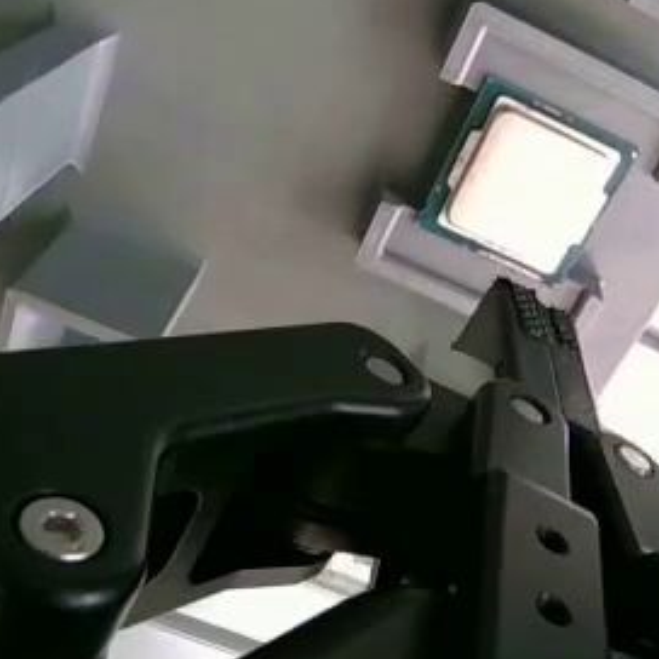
* **the cpu real width (inches):** 1.4
* **depth to the cpu (inches):** 8.4
